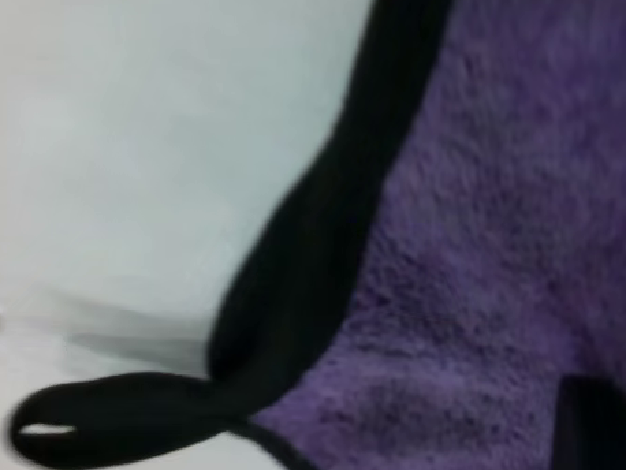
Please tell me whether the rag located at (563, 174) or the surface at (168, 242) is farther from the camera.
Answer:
surface at (168, 242)
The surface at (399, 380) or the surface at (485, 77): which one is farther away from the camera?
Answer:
surface at (399, 380)
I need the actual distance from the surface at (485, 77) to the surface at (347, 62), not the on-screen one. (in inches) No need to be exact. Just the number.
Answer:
1
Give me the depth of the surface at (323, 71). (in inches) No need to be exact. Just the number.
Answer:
5
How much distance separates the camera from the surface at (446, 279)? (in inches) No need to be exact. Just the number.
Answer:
5
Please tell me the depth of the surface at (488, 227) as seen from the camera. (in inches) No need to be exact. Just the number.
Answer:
5
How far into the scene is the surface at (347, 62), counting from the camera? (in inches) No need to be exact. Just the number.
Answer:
5
